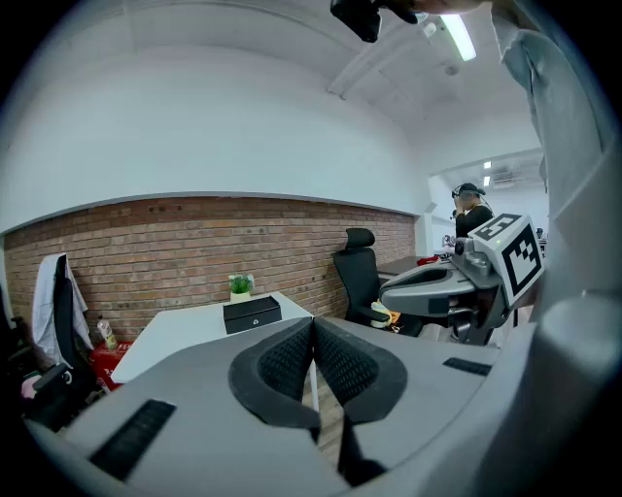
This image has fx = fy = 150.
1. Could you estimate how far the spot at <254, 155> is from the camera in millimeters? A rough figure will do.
876 millimetres
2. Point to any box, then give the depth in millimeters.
<251, 314>, 576 millimetres
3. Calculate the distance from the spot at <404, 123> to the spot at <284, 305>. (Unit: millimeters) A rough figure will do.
4029 millimetres
